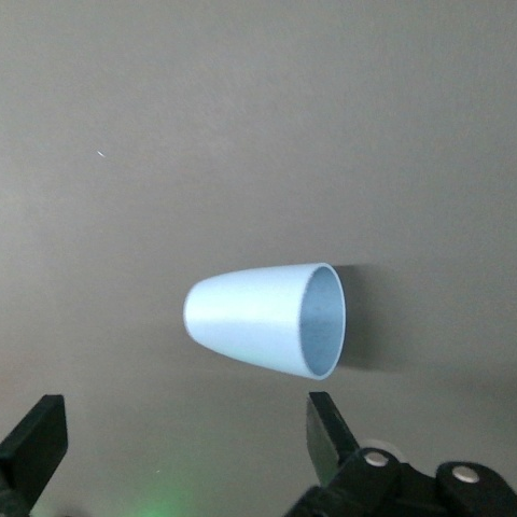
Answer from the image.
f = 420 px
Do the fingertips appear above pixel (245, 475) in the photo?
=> yes
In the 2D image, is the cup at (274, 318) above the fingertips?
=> yes
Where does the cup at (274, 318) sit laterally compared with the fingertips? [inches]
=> right by 1.9
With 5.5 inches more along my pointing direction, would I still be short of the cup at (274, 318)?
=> no
